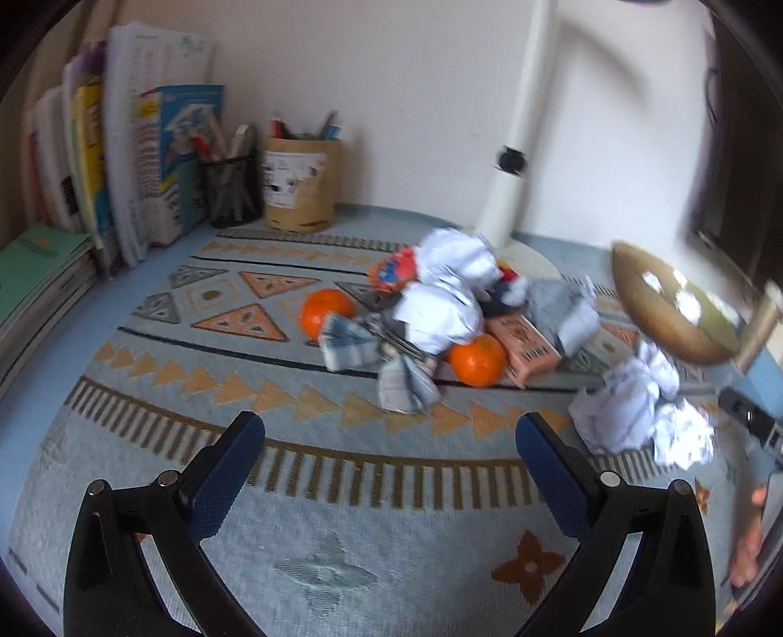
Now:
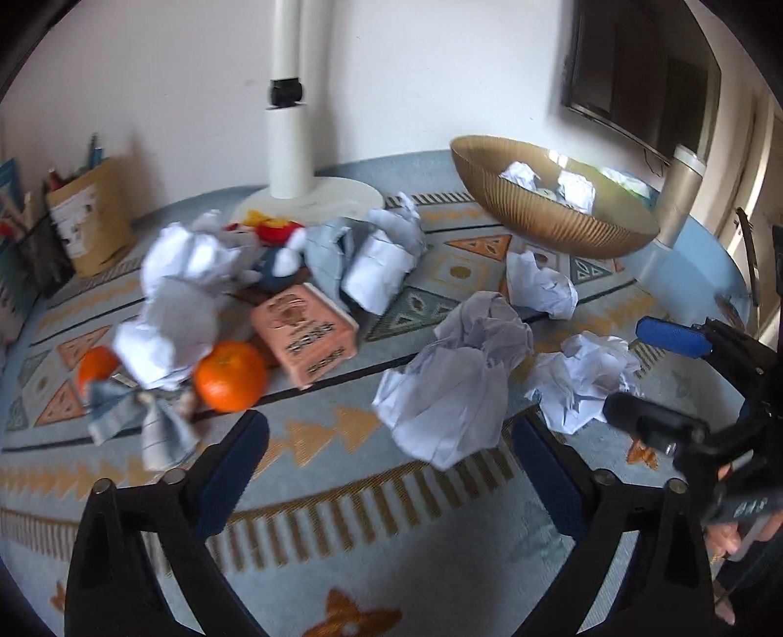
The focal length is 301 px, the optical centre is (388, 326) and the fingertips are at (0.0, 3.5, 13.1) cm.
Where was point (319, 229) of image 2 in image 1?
[548, 282]
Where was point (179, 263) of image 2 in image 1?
[461, 262]
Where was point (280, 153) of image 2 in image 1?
[496, 208]
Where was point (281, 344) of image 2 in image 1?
[516, 350]
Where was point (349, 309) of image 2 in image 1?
[554, 344]
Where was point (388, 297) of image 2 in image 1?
[578, 345]
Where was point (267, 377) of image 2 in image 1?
[502, 371]
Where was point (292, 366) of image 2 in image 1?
[525, 368]
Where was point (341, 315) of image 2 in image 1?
[550, 346]
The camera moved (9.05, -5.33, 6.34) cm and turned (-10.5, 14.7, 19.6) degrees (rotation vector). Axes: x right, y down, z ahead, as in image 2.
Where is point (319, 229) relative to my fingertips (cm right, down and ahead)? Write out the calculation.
In image 1: (548, 282)
Lens distortion: too large to triangulate
Estimated depth ≈ 17.4 cm
Right of the camera ≈ -4.2 cm
Down from the camera ≈ -6.0 cm
Offset = (right, down, depth) − fingertips = (-4.2, -6.0, 17.4) − (0.0, 3.5, 13.1) = (-4.2, -9.5, 4.3) cm
Would closing now pinch that exact spot? no
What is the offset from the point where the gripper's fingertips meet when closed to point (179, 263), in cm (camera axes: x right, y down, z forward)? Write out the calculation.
In image 1: (461, 262)
Lens distortion: too large to triangulate
Estimated depth ≈ 13.3 cm
Right of the camera ≈ -11.4 cm
Down from the camera ≈ -3.4 cm
Offset = (right, down, depth) − fingertips = (-11.4, -3.4, 13.3) − (0.0, 3.5, 13.1) = (-11.4, -6.9, 0.2) cm
Would closing now pinch that exact spot? no
